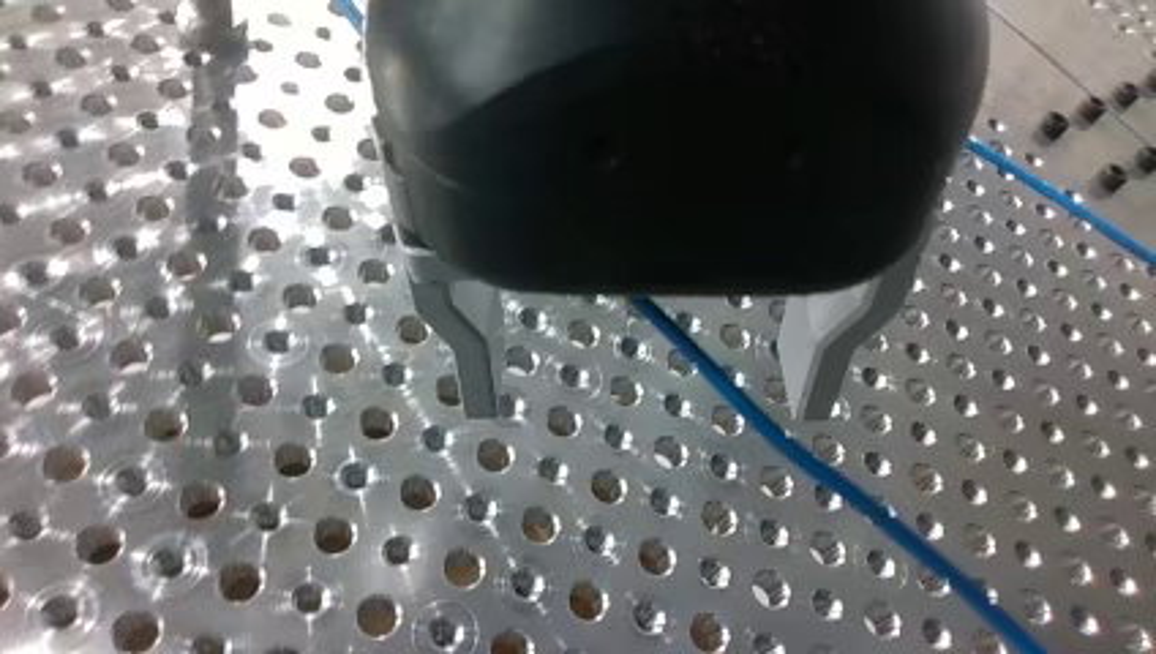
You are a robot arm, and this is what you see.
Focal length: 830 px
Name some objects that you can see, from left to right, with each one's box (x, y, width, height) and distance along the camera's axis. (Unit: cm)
1. blue cable: [968, 139, 188, 128], 31.1 cm
2. small black cylinder: [1039, 112, 30, 27], 32.9 cm
3. small black cylinder: [1080, 95, 27, 28], 34.6 cm
4. small black cylinder: [1099, 164, 27, 29], 31.9 cm
5. small black cylinder: [1112, 82, 28, 27], 35.9 cm

